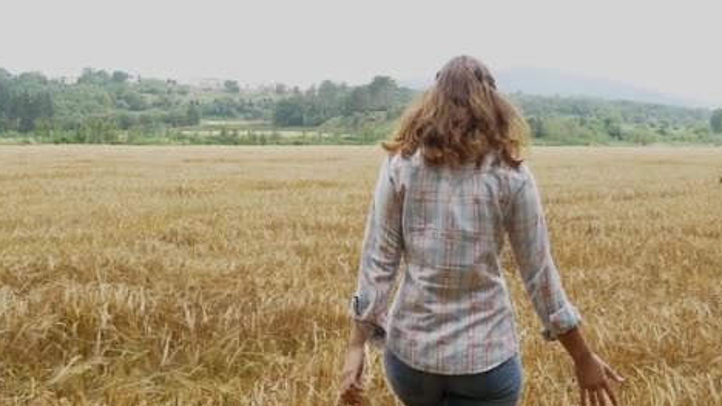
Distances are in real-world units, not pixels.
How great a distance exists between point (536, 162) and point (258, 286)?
4270cm

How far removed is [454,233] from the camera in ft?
8.79

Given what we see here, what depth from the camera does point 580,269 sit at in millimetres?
9048

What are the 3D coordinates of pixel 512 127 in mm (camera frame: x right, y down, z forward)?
(497, -247, 2666)

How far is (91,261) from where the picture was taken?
848 cm

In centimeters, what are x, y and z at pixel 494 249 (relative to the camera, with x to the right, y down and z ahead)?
(44, 15, 272)

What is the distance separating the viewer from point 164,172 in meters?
31.7

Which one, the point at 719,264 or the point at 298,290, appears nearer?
the point at 298,290

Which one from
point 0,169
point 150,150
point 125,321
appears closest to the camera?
point 125,321

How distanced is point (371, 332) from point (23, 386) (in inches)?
116

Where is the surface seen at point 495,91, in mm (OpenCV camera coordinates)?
(452, -372, 2725)

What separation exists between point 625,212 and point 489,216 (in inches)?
576

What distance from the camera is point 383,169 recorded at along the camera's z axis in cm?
278

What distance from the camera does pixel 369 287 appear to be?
2.84 m

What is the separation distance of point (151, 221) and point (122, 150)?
49.2 metres

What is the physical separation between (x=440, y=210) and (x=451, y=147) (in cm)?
22

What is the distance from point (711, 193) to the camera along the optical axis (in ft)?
73.7

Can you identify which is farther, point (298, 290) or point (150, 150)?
point (150, 150)

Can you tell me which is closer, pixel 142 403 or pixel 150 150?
pixel 142 403

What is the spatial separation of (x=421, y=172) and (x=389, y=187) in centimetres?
14

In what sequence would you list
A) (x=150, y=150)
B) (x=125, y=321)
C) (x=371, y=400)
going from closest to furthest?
1. (x=371, y=400)
2. (x=125, y=321)
3. (x=150, y=150)

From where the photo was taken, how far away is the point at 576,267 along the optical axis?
948 centimetres

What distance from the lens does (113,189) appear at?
21.9m
